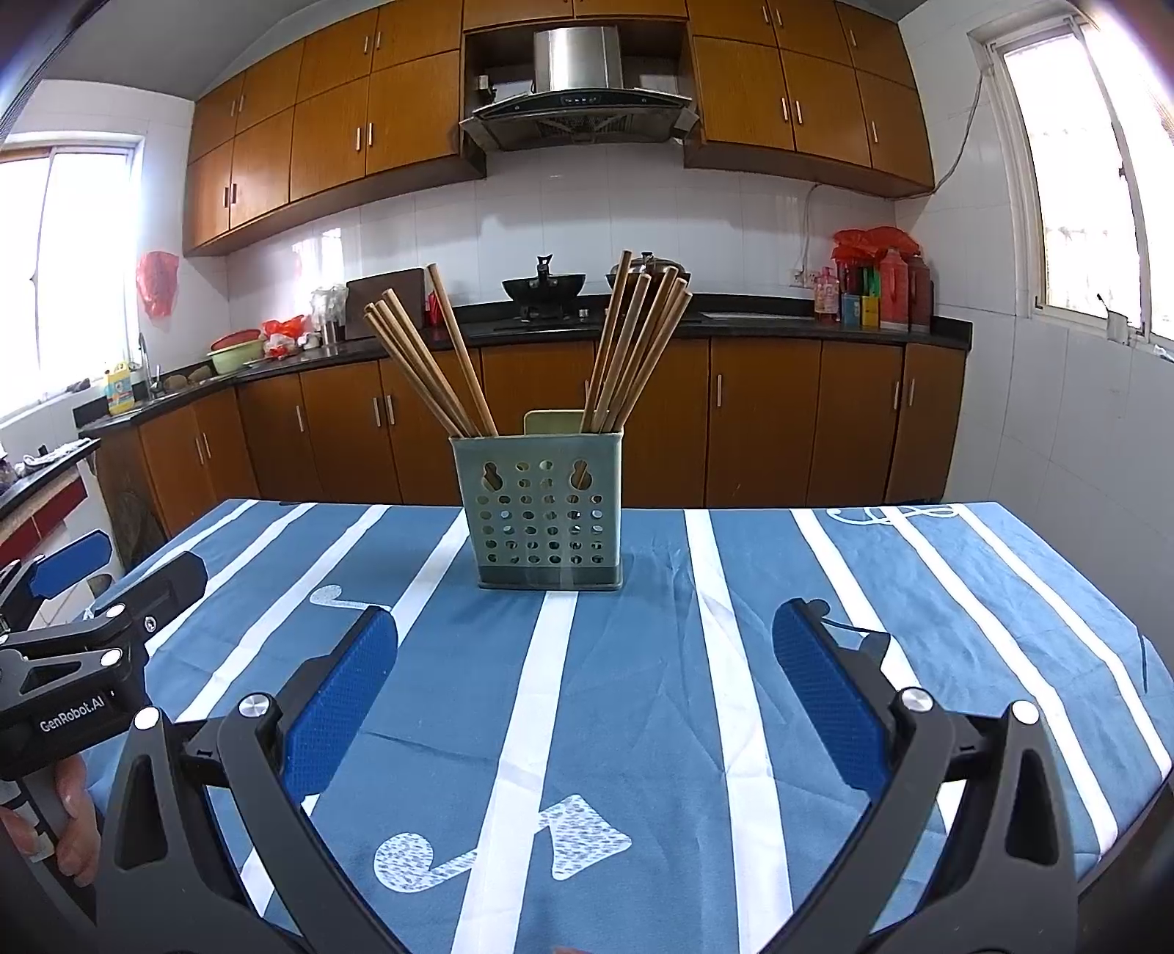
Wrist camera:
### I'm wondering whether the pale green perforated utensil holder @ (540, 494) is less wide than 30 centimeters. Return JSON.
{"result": true}

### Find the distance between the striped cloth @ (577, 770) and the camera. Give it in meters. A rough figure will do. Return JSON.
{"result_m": 0.22}

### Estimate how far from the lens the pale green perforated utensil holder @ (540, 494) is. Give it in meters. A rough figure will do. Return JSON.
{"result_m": 0.35}

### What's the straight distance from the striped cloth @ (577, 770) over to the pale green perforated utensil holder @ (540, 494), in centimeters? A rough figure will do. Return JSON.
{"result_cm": 20}

